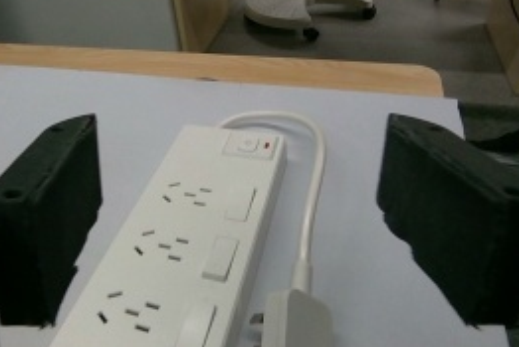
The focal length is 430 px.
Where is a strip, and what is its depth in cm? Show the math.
Location: (181, 262)
Endpoints: (127, 220), (249, 295)
Span in pixels = √((249 − 127)² + (295 − 220)²) = 143 px
True span ≈ 8.9 cm
Depth = focal length × true span / span in pixels = 430 × 8.9 / 143 = 26.8 cm
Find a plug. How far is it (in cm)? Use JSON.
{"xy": [294, 322], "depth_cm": 19.9}
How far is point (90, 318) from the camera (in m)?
0.225
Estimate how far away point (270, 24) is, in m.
1.904
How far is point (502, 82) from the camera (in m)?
1.455
